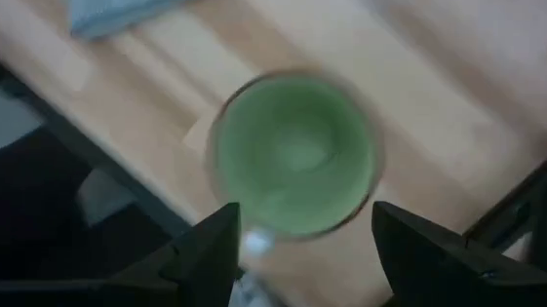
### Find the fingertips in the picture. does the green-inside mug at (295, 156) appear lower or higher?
Higher.

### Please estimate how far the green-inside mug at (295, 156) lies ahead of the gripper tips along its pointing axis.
About 0.144 metres.

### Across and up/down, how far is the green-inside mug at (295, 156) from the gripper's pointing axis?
Right: 0.006 metres / down: 0.033 metres.

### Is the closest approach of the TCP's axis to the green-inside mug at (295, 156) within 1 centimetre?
no

